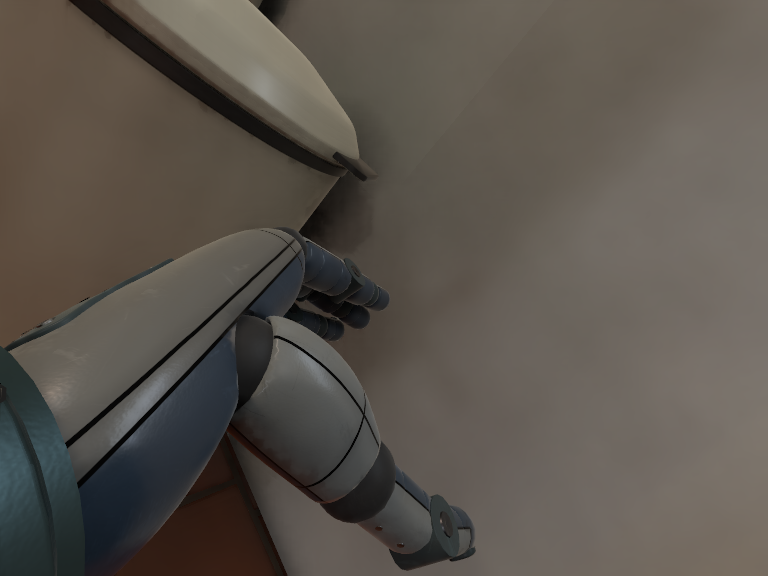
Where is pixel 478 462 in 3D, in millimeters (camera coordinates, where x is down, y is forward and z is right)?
(138, 293, 75)

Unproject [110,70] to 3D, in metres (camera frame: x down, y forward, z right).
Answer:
(-0.103, 0.176, -0.130)

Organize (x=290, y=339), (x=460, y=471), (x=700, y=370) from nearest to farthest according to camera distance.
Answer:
(x=290, y=339), (x=700, y=370), (x=460, y=471)

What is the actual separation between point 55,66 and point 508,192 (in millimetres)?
290

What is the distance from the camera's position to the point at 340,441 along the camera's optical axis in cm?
8.5

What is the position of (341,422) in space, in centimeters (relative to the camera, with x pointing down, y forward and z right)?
(3.1, 8.5, -1.0)

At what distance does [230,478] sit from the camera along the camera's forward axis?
41.5 cm

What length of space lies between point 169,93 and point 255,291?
0.156 m

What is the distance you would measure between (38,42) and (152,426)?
21.9cm

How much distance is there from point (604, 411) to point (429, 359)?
0.134 meters

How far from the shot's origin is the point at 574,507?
256 millimetres

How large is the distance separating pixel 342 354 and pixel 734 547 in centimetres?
30.4

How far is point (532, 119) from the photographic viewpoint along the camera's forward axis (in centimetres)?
30.2

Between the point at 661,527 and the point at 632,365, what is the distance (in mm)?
99

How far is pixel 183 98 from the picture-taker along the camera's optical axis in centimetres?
18.6

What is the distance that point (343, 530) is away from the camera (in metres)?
0.351

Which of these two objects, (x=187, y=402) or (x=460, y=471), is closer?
(x=187, y=402)

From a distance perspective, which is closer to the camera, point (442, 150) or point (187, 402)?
point (187, 402)

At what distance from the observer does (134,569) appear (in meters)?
0.304

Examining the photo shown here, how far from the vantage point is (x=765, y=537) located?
20.7 cm

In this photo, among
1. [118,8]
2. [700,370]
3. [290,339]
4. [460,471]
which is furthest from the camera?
[460,471]

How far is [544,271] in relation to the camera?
11.17 inches

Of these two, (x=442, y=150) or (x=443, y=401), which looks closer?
(x=443, y=401)
